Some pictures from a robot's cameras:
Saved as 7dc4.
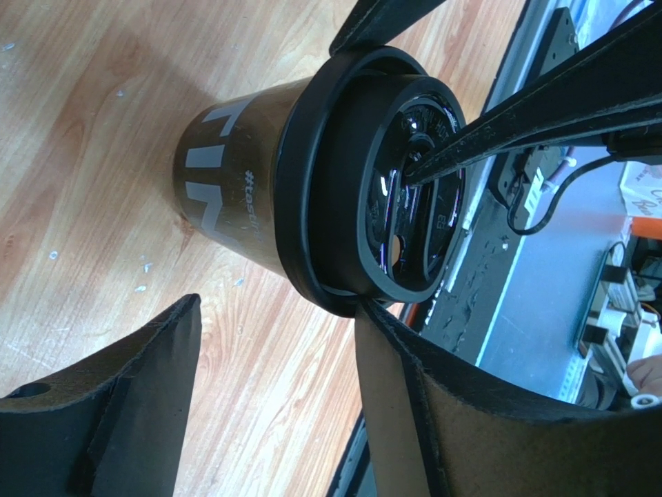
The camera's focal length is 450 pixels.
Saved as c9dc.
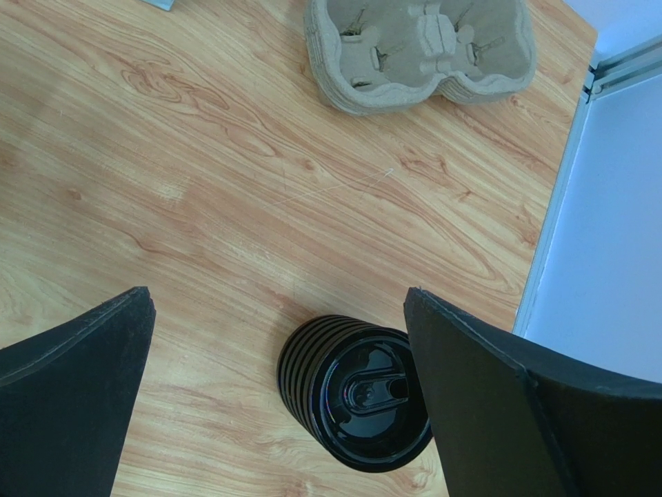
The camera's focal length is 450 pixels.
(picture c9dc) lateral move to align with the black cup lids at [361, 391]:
right 0.053 m
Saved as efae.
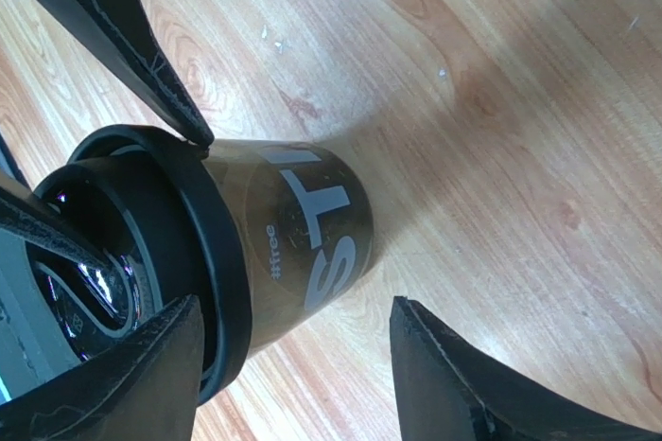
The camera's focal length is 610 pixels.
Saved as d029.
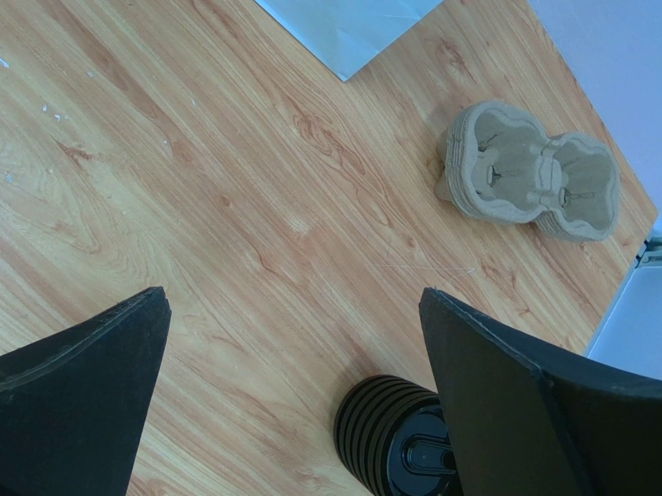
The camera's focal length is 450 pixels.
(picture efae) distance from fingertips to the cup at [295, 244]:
0.042 m
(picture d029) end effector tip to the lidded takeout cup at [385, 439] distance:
0.203 m
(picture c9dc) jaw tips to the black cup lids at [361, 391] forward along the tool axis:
0.031 m
